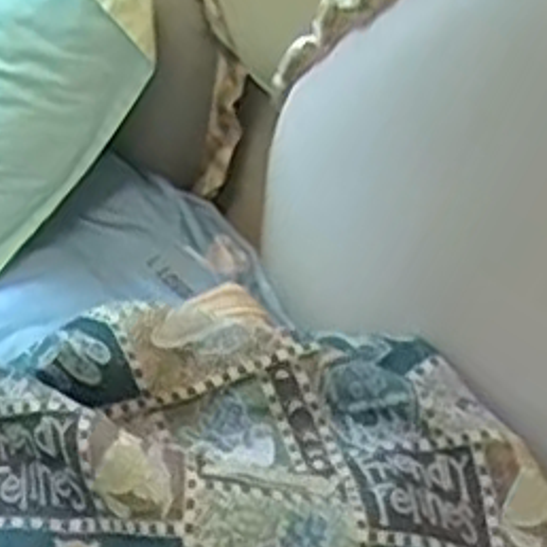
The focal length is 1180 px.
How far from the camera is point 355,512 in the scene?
31.61 inches

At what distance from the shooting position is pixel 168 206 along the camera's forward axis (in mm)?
1196

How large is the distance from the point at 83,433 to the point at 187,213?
0.420 meters

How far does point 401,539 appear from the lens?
31.30 inches

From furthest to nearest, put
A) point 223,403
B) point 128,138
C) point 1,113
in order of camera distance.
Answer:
point 128,138 → point 1,113 → point 223,403

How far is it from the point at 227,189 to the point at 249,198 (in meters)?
0.028

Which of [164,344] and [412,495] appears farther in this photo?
[164,344]

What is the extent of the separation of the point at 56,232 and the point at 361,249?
36.6 centimetres

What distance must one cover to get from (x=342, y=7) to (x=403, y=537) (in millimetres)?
400

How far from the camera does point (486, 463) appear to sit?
0.845m

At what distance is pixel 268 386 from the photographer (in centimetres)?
89.6

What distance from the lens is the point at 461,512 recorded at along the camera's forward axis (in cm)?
83.2

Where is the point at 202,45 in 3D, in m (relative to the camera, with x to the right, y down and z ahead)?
(-0.070, -0.225, 1.158)

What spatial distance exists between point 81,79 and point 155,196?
0.165 meters

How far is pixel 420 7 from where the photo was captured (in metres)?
0.837

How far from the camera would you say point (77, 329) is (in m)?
0.929

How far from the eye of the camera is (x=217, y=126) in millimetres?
1222

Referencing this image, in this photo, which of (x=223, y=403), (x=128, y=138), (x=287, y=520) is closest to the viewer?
(x=287, y=520)

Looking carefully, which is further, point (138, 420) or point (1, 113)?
point (1, 113)

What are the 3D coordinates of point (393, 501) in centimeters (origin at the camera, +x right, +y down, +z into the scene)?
(8.0, 15.4, 81.3)

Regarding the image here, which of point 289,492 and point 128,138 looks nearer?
point 289,492

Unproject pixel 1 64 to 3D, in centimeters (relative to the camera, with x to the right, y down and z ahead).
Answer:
(-25.8, -19.8, 110.1)

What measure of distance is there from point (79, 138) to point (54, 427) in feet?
1.236
